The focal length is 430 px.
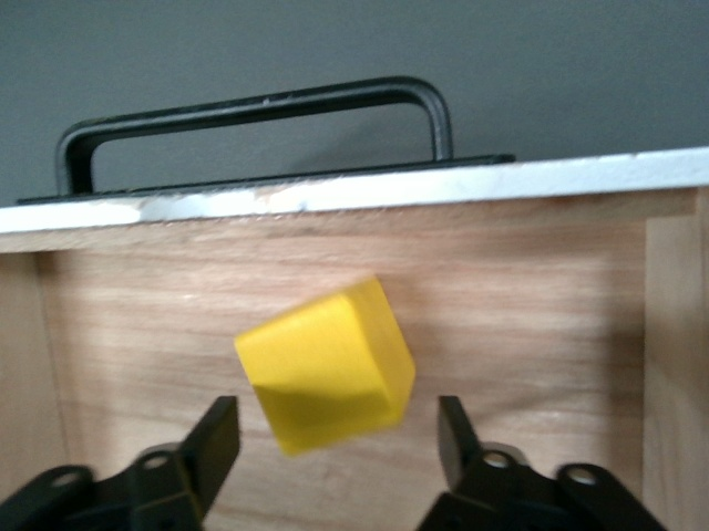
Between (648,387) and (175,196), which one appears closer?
(175,196)

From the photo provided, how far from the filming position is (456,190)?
112 millimetres

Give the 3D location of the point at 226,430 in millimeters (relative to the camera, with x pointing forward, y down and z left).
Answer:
(142, 55, 44)

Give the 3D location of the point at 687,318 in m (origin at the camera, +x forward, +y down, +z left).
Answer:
(0.146, 0.018, -0.114)

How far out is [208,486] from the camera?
0.13 m

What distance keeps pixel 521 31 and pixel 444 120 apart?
0.15 metres

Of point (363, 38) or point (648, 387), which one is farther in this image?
point (363, 38)

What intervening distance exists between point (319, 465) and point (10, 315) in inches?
6.84

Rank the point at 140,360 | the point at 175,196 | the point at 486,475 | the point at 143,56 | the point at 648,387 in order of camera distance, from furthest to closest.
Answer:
the point at 143,56 → the point at 140,360 → the point at 648,387 → the point at 175,196 → the point at 486,475

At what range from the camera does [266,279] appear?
0.662ft

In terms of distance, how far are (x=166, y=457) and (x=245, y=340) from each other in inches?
1.73

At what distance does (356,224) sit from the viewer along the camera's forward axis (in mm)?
157

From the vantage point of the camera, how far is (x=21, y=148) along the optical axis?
0.34 meters

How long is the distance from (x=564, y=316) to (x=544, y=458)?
0.07 m

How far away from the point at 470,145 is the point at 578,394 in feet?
0.54

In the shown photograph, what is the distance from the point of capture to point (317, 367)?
0.14 m

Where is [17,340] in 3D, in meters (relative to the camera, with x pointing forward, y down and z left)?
(0.218, 0.038, 0.175)

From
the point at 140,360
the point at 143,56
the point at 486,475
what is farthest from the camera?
the point at 143,56

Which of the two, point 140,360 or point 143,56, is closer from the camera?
point 140,360

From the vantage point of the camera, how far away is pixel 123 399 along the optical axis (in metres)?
0.23

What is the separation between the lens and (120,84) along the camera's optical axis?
314mm

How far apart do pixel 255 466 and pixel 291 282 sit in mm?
102

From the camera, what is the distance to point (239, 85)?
0.29m
